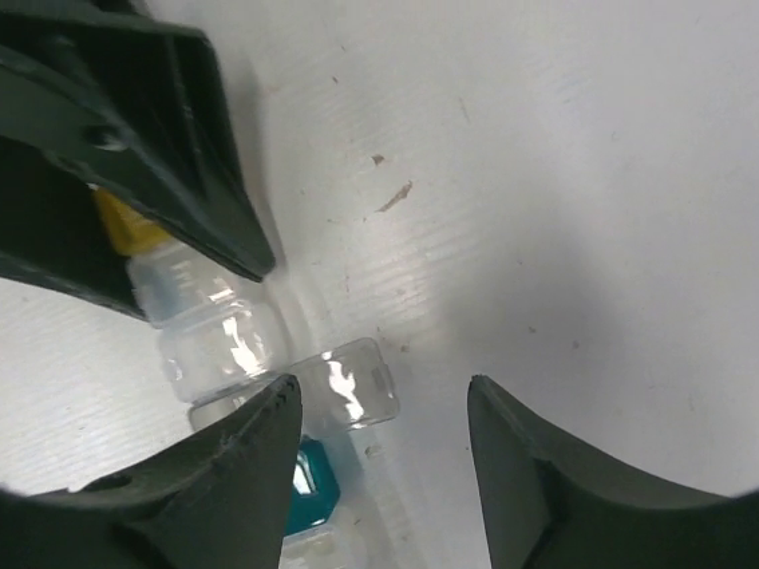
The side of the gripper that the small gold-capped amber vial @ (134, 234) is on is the left.
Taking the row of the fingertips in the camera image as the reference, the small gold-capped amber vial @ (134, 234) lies above it.
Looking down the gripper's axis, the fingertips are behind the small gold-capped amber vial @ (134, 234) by 6.2 cm.
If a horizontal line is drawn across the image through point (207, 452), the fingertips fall above it.
